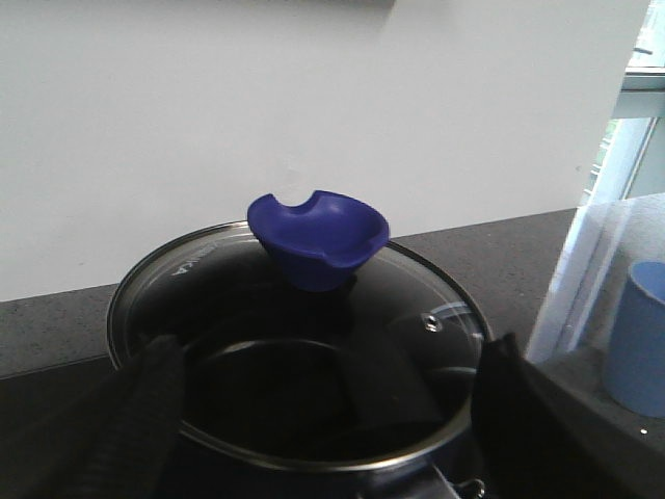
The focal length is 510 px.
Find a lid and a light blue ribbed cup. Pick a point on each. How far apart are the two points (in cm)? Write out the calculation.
Lid: at (349, 376), depth ≈ 22.3 cm
Light blue ribbed cup: at (634, 376), depth ≈ 40.9 cm
Offset in the image plane ≈ 23.7 cm
Depth offset = 40.9 - 22.3 = 18.6 cm
Total distance = √(offset in the image plane² + depth offset²) = √(23.7² + 18.6²) = 30.1 cm
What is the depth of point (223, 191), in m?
0.488
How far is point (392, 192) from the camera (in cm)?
59.0
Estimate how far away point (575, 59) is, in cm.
62.8
